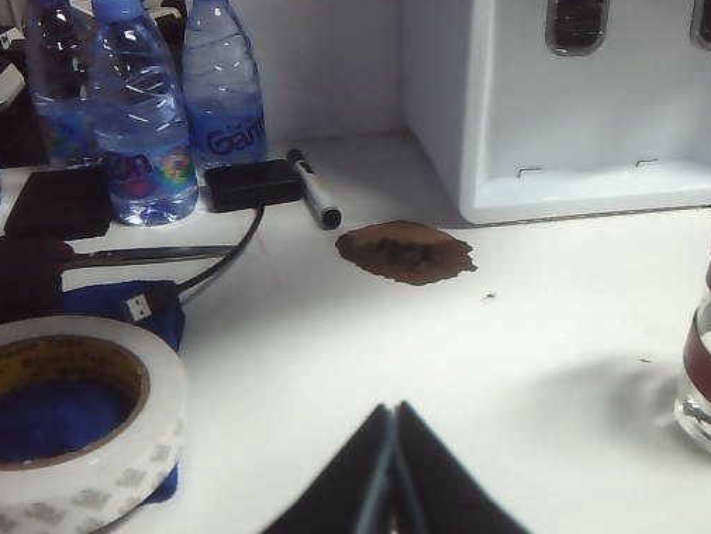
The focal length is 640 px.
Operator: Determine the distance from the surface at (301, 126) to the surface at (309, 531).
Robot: 632 millimetres
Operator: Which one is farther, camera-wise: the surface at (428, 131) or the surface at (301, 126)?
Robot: The surface at (301, 126)
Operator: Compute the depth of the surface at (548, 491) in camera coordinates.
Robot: 293 millimetres
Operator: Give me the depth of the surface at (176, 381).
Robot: 305 millimetres
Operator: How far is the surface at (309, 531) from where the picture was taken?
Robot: 64 millimetres
